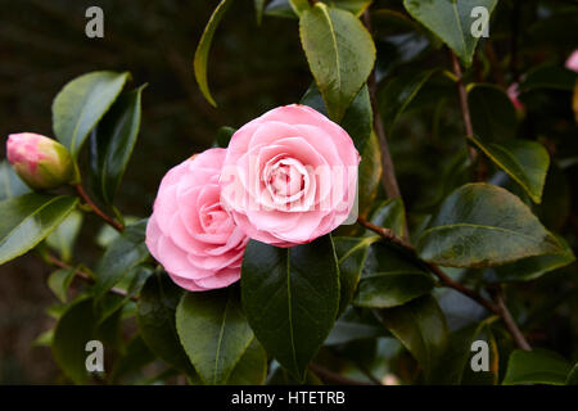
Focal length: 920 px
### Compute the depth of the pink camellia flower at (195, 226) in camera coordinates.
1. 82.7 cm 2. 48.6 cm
2

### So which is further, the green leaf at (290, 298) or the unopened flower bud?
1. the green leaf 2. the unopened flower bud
2

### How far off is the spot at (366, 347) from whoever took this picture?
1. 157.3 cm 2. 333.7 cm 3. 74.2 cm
3

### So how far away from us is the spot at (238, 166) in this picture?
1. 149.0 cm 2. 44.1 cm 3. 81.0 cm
2

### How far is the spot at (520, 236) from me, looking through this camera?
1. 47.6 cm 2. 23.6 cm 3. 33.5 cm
1

